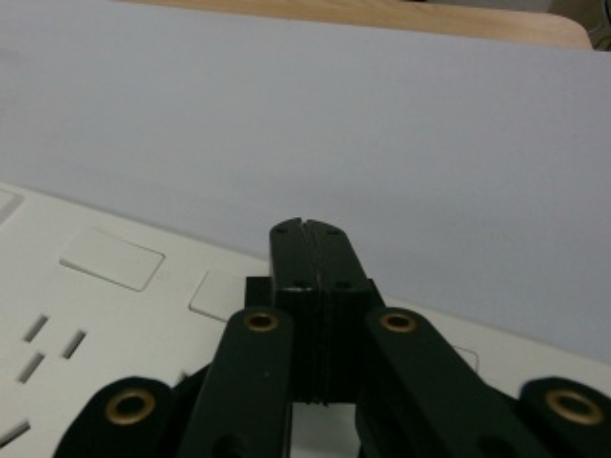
Of the spot at pixel (541,315) and the spot at pixel (180,21), the camera is closer to the spot at pixel (541,315).
Given the spot at pixel (537,39) and the spot at pixel (497,92), the farther one from the lens is the spot at pixel (537,39).
The picture puts the spot at pixel (422,321) at a depth of seven centimetres.
